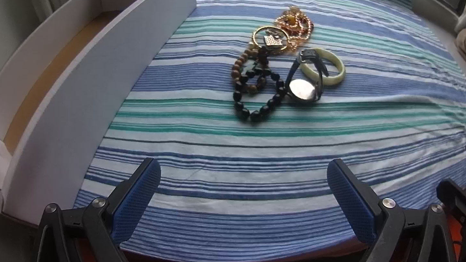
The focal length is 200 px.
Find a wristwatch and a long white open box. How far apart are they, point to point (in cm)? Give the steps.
Wristwatch: at (304, 88), depth ≈ 25.5 cm
Long white open box: at (83, 70), depth ≈ 15.1 cm
Offset in the image plane ≈ 24.2 cm
Depth offset = 25.5 − 15.1 = 10.4 cm
Total distance = √(offset in the image plane² + depth offset²) = √(24.2² + 10.4²) = 26.3 cm
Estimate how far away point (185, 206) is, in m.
0.168
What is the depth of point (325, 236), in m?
0.151
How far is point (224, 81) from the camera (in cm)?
26.5
